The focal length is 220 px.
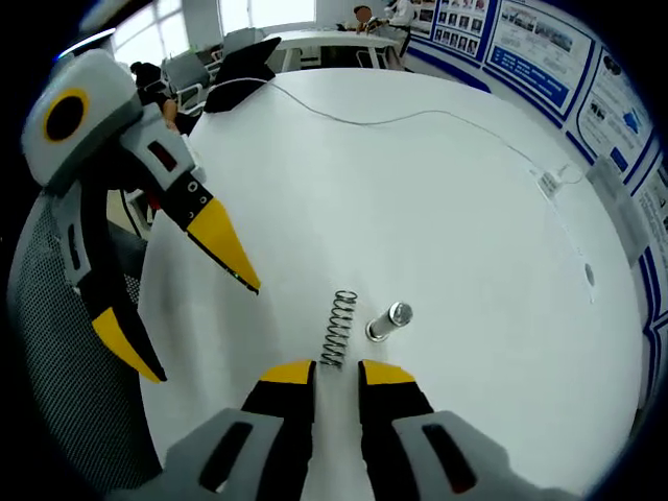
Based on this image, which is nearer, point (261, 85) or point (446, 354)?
point (446, 354)

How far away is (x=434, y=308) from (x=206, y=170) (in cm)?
28.9

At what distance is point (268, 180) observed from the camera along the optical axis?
0.21m

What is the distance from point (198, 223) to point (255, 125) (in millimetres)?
266

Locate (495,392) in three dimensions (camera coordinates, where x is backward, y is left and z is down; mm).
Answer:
(-120, -128, 110)

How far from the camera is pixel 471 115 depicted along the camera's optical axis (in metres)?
0.34

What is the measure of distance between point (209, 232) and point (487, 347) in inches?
8.15

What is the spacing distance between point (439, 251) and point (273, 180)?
0.577ft

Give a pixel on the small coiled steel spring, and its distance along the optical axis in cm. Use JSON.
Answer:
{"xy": [336, 329], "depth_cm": 14.7}

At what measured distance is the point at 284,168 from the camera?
0.724ft

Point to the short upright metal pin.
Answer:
(385, 325)

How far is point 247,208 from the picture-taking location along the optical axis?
19.4cm

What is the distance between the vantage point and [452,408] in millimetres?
118

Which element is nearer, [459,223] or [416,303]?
[416,303]

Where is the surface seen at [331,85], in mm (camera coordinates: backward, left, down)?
(-359, 14, -364)

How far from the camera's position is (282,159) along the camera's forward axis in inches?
9.01

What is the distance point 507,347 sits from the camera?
137 mm

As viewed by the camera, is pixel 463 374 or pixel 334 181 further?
pixel 334 181

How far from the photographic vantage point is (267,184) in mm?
209
